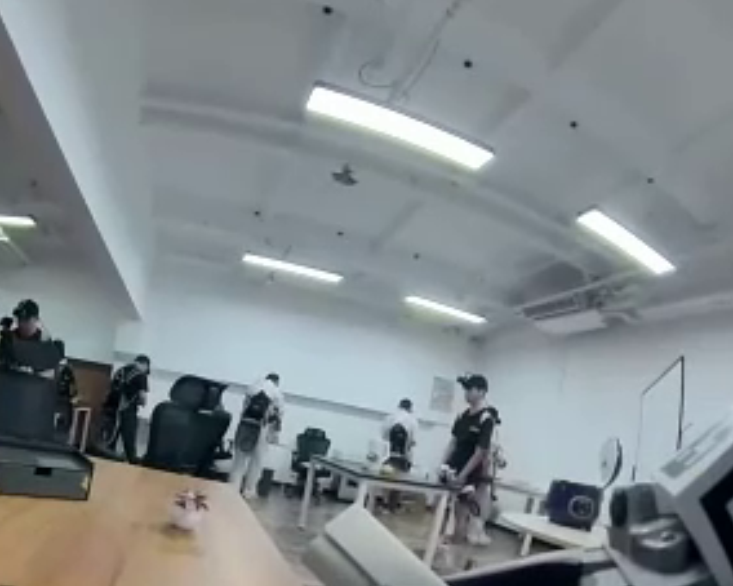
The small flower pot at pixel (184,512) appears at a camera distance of 2 ft.
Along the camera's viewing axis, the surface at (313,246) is 17 ft out.
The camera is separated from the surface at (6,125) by 9 ft.
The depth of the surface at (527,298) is 19 ft.
